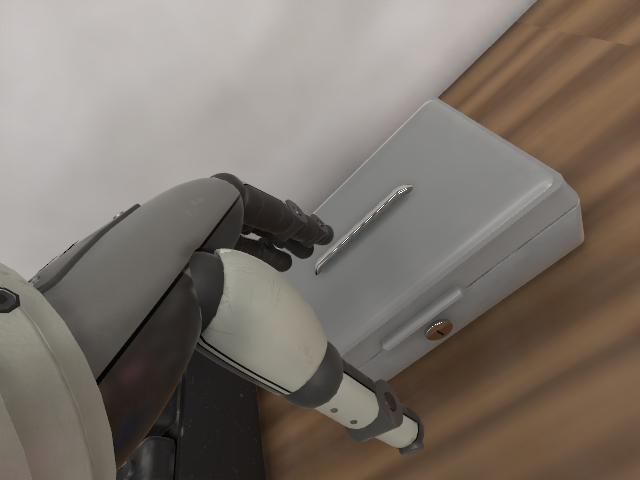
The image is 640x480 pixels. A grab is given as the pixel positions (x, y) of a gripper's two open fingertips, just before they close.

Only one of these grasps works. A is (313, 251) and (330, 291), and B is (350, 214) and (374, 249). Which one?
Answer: B

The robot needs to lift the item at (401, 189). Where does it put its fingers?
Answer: [[354, 221], [366, 242]]

